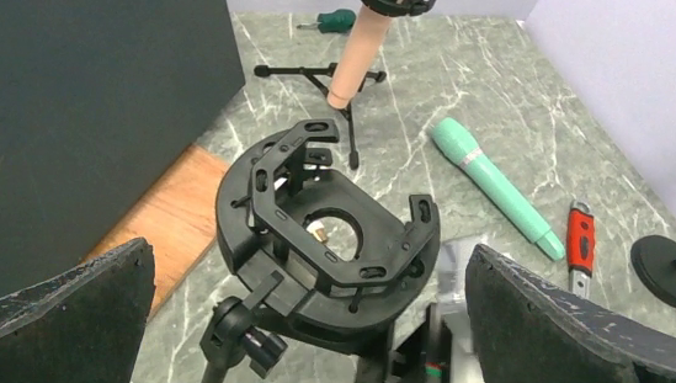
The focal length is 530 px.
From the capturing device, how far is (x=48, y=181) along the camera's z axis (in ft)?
1.380

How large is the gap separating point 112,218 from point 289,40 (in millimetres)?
414

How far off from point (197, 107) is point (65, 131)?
17.7 centimetres

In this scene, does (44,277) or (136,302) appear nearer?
(136,302)

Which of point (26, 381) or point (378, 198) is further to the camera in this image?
point (378, 198)

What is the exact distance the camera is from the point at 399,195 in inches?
26.57

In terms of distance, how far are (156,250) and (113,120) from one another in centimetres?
13.1

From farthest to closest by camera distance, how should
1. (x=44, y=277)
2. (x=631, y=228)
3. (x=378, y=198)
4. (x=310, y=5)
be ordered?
(x=310, y=5) > (x=631, y=228) > (x=378, y=198) > (x=44, y=277)

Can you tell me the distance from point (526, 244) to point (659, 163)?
35.0 cm

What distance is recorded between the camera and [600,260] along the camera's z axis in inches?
28.12

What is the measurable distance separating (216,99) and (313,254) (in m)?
0.434

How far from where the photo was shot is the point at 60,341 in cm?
9.5

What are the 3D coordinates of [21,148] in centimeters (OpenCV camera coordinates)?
(-23.7, -3.2, 39.2)

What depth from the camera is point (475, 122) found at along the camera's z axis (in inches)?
31.88

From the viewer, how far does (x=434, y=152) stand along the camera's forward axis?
0.741m

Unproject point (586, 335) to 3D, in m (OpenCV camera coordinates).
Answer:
(0.039, 0.023, 0.084)

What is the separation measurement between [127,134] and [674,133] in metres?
0.807

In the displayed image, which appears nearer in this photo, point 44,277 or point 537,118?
point 44,277

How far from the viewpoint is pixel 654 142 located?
0.870 m

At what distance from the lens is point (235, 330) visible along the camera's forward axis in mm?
222

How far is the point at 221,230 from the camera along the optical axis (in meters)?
0.239

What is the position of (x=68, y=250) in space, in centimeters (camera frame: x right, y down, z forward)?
(-23.3, 5.1, 45.5)

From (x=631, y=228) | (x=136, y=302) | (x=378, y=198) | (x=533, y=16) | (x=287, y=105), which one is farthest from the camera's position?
(x=533, y=16)
